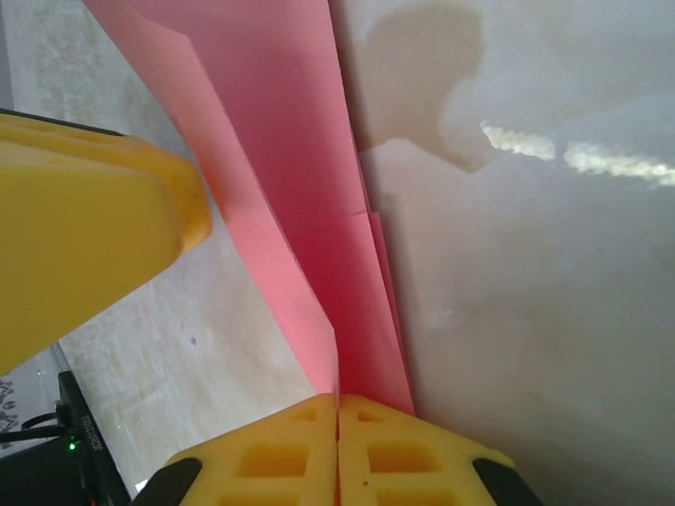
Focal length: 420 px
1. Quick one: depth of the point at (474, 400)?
The point at (474, 400) is at a depth of 74mm.
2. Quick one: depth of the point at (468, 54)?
The point at (468, 54) is at a depth of 65mm.
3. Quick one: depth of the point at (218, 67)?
The point at (218, 67) is at a depth of 90mm.
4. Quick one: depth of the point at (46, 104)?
The point at (46, 104) is at a depth of 295mm.
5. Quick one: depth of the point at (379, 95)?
The point at (379, 95) is at a depth of 80mm.
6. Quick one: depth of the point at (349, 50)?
The point at (349, 50) is at a depth of 83mm.
